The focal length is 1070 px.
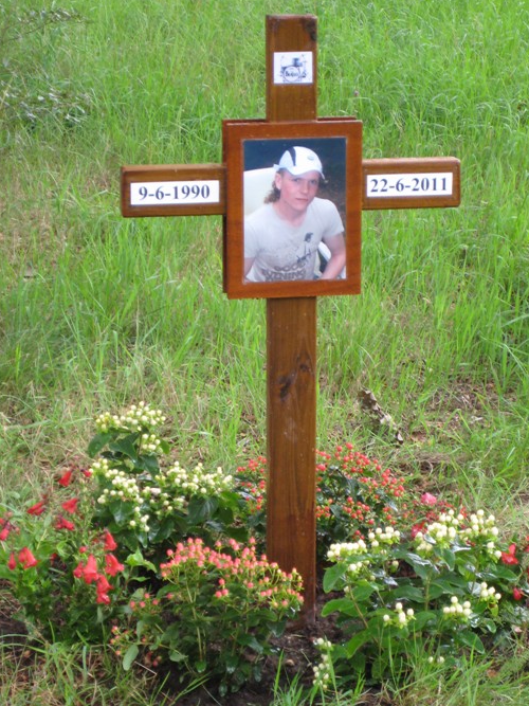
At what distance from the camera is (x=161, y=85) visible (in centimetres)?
599

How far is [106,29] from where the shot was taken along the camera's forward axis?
260 inches

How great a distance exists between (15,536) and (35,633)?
296 millimetres

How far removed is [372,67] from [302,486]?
3.71m

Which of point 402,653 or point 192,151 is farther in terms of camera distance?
point 192,151

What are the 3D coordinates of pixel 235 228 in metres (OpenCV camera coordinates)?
(-0.07, -0.31, 2.69)

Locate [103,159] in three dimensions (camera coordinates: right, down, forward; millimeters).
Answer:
(-825, -990, 5503)

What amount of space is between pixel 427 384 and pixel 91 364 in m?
1.32

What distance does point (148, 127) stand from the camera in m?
5.58

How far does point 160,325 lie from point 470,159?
6.64 feet

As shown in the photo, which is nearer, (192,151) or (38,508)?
(38,508)

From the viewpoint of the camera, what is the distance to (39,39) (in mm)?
6358

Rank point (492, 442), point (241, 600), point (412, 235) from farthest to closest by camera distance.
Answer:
1. point (412, 235)
2. point (492, 442)
3. point (241, 600)

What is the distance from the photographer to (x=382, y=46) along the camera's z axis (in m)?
6.24

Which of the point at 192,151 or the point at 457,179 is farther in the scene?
the point at 192,151

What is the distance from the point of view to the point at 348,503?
315 centimetres

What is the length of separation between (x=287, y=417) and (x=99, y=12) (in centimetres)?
472

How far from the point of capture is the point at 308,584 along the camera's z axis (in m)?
2.91

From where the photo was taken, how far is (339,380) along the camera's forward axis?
423cm

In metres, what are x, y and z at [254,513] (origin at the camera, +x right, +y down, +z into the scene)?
(-0.03, 0.47, 3.12)

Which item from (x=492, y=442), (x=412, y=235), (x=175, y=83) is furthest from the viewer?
(x=175, y=83)

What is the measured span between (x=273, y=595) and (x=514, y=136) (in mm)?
3532

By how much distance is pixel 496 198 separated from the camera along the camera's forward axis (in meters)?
5.10
